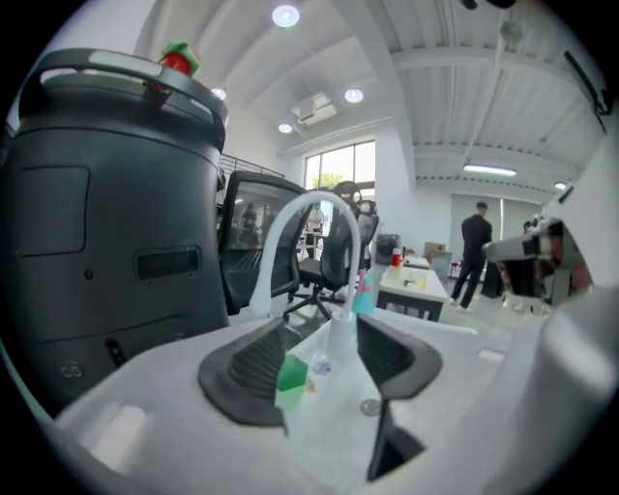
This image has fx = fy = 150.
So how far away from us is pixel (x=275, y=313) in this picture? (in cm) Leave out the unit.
122.4
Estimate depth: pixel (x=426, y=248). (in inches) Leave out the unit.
147.5
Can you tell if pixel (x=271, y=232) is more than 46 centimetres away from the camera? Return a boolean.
false
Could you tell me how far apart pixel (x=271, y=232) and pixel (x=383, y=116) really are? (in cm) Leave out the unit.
553.4
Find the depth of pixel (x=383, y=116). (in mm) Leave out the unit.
3375
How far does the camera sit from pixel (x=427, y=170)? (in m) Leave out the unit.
3.085
